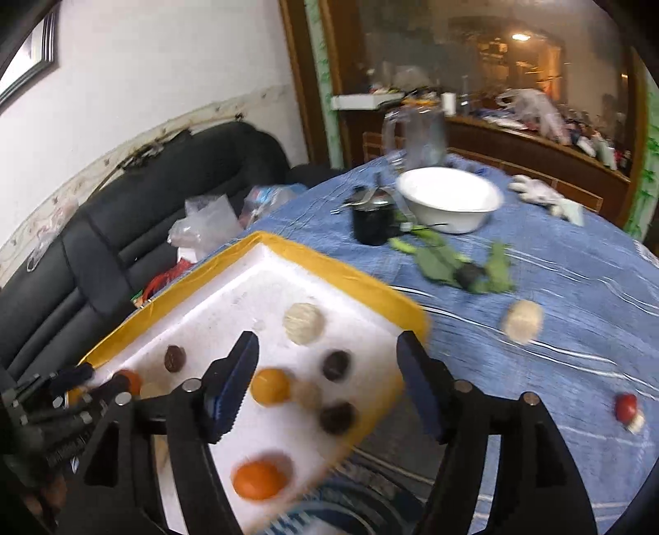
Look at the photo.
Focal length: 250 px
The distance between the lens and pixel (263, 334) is 22 cm.
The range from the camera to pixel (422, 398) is 7 cm.
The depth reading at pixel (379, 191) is 28 cm.
